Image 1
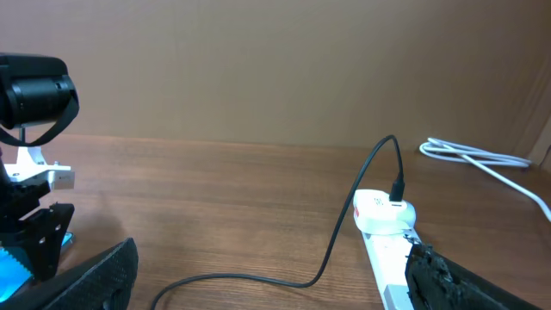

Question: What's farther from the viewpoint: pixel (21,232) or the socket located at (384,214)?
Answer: the socket located at (384,214)

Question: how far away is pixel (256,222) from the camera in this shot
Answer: 39.3 cm

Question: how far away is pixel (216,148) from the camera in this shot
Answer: 60.9 cm

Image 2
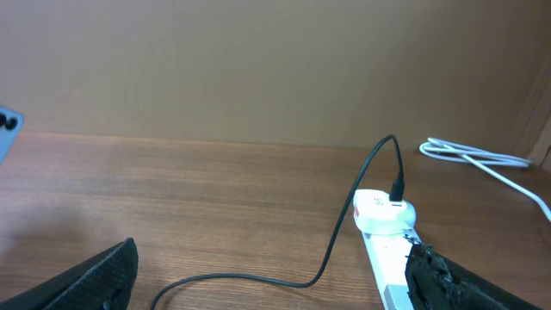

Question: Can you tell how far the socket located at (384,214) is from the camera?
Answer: 33.2 cm

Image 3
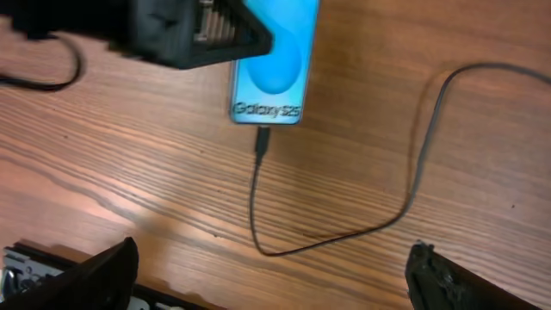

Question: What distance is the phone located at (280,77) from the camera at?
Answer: 23.5 cm

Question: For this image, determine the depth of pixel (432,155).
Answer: 30.4 cm

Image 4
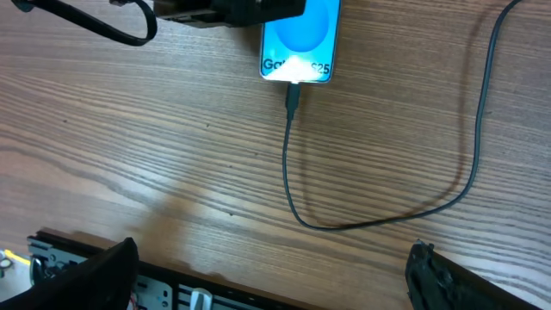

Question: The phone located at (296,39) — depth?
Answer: 26.2 cm

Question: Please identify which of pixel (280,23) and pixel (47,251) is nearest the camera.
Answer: pixel (280,23)

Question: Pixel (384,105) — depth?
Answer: 26.7 cm

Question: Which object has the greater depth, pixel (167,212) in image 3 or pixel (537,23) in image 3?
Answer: pixel (167,212) in image 3

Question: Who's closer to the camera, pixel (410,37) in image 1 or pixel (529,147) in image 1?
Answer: pixel (410,37) in image 1

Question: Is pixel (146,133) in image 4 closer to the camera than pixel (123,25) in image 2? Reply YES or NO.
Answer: YES

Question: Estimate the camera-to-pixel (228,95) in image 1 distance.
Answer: 60.0 cm

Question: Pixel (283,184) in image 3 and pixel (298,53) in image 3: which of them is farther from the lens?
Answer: pixel (283,184) in image 3

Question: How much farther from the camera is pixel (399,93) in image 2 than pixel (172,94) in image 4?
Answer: 26.8 cm

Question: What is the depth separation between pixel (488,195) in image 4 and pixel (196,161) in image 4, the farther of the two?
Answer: 6.5 cm

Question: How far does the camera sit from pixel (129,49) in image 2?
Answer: 56.7 cm

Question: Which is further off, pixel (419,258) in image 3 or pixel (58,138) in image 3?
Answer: pixel (58,138) in image 3

